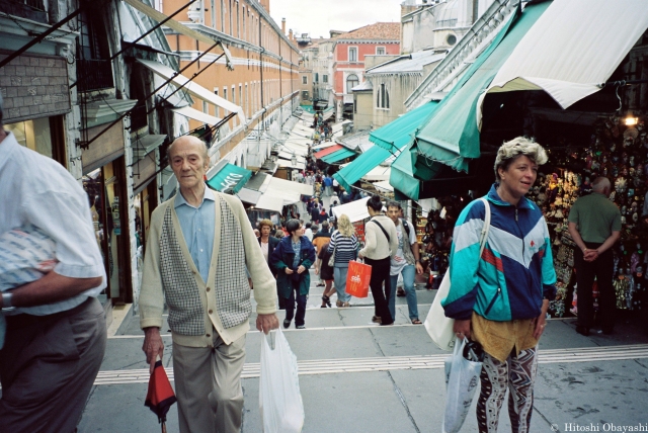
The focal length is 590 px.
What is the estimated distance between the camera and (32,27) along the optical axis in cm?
549

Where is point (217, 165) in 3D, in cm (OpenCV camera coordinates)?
(-362, -173, 2002)

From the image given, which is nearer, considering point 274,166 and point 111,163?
point 111,163

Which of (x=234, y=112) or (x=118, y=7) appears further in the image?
(x=234, y=112)

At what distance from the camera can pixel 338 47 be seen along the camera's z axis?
70.4m

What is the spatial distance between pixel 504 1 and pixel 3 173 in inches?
475

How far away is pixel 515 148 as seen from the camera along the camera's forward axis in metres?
3.30

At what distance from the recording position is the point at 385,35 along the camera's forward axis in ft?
232

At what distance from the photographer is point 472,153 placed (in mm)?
5777

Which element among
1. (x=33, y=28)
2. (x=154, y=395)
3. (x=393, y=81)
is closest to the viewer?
(x=154, y=395)

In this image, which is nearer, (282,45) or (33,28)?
(33,28)

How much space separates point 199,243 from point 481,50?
37.7ft

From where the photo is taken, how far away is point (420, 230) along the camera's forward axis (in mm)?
13164

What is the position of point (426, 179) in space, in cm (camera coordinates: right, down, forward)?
(138, -50, 796)

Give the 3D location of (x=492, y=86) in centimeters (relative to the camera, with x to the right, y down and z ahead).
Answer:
(144, -111, 504)

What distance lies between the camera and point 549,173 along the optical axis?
7488 mm

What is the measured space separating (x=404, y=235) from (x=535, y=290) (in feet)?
13.7

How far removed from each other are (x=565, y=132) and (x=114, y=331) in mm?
6283

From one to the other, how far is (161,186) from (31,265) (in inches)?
475

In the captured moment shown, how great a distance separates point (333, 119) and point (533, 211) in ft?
227

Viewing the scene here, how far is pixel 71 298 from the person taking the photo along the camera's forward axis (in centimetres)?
216

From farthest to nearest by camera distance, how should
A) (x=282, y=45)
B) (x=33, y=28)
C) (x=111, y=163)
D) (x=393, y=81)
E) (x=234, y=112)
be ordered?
(x=282, y=45) → (x=393, y=81) → (x=234, y=112) → (x=111, y=163) → (x=33, y=28)

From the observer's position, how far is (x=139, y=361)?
547 cm
